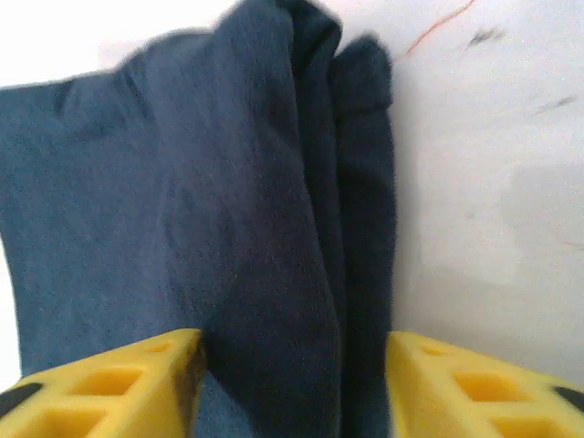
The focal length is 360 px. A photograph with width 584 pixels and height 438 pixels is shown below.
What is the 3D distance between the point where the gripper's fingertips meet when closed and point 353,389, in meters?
0.025

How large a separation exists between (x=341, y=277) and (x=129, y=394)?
0.193 feet

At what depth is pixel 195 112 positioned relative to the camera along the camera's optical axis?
0.308ft

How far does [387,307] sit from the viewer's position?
10.2 centimetres

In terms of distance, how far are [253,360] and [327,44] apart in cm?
8.7

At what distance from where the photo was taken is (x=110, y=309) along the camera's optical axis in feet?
0.453

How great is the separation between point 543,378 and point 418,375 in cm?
2.3

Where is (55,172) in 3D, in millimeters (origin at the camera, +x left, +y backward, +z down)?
(99, -149, -19)

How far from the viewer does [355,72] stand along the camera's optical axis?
0.341 feet

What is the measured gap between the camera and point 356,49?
0.339ft

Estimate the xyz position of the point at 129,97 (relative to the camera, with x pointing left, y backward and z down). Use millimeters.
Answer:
(56, -123, -42)

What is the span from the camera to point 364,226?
10.3cm

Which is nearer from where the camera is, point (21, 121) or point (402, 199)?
point (402, 199)

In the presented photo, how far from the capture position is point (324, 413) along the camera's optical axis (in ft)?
0.293

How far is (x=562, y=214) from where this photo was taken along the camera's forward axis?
8.2cm

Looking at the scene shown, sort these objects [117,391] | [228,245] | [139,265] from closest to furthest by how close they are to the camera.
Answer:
1. [117,391]
2. [228,245]
3. [139,265]

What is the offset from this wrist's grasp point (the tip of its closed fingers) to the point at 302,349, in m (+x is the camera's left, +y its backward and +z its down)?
(-0.002, 0.005, -0.001)

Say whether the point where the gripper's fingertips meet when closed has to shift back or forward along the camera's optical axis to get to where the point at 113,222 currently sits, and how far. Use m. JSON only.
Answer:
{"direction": "forward", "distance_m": 0.046}

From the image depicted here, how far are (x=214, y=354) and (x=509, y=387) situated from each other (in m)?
0.066

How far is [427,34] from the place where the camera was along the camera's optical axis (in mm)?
98

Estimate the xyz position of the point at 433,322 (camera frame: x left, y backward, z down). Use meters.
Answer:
(-0.040, -0.098, 0.029)

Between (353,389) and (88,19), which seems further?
(88,19)

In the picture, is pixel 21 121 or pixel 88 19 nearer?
pixel 21 121

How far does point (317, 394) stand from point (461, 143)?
0.243 feet

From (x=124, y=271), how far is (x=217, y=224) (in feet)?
0.202

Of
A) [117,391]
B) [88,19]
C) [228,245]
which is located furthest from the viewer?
[88,19]

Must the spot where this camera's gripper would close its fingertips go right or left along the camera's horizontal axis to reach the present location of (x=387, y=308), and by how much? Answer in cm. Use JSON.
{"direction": "right", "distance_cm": 2.6}
